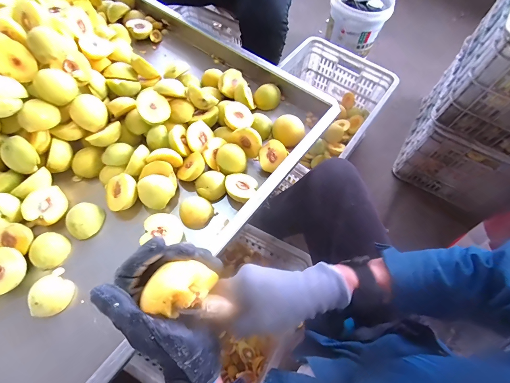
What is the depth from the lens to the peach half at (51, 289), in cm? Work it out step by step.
Edges: (30, 314), (75, 284)
Real size parallel to the image plane: about 8.4 cm
Size in pixels = sqrt((75 - 30)^2 + (314 - 284)^2) = 54 px
Focal length: about 270 px
Distance from the camera = focal length * real size / size in pixels = 270 * 8.4 / 54 = 42.0 cm
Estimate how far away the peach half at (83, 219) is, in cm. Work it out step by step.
Edges: (64, 220), (104, 220)
Real size parallel to the image plane: about 7.1 cm
Size in pixels = 104 - 64 = 40 px
Distance from the camera = focal length * real size / size in pixels = 270 * 7.1 / 40 = 47.9 cm
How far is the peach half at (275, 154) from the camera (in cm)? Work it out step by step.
Edges: (282, 143), (260, 167)
Real size parallel to the image plane: about 6.5 cm
Size in pixels = sqrt((282 - 260)^2 + (167 - 143)^2) = 33 px
Distance from the camera = focal length * real size / size in pixels = 270 * 6.5 / 33 = 53.2 cm
